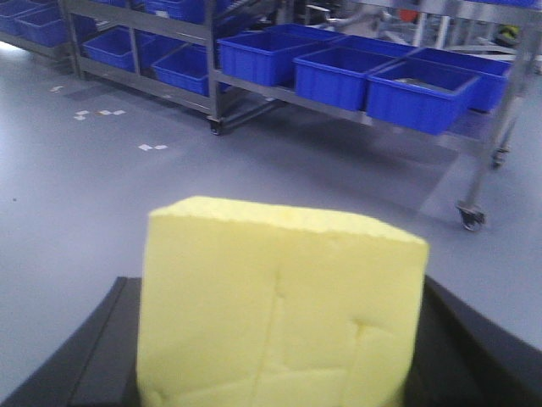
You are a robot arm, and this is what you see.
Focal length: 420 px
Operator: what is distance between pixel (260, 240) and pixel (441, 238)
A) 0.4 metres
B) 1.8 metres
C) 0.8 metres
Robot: B
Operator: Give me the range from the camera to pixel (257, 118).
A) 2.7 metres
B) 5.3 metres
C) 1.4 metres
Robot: A
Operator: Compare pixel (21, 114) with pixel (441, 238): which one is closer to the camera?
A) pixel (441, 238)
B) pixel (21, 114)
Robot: A
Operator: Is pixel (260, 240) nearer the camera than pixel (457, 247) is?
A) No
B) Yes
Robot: B
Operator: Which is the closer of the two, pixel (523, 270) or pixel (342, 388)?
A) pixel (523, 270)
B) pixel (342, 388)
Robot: B
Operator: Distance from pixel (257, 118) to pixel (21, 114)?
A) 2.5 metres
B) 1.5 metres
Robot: B
